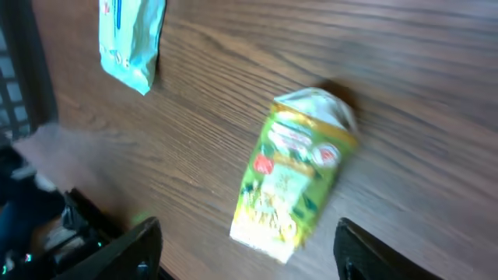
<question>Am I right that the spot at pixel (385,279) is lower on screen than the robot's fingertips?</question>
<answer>Yes.</answer>
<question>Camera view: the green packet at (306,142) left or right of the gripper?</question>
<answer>Right!</answer>
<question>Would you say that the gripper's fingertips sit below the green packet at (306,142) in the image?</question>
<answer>Yes.</answer>
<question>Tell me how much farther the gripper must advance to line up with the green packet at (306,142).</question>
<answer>Something like 58 mm.</answer>
